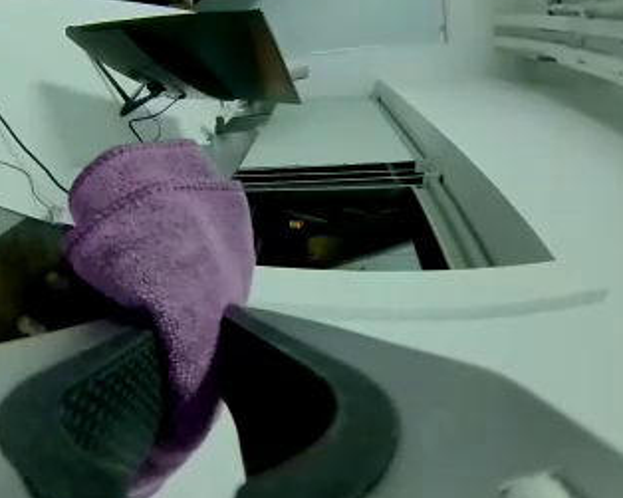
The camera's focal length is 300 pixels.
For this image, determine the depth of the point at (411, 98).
about 1.796 m
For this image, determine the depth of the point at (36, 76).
about 0.345 m
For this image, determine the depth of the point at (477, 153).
about 1.114 m
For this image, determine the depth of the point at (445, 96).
about 1.860 m
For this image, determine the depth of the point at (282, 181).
about 1.425 m
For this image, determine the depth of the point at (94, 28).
about 0.301 m
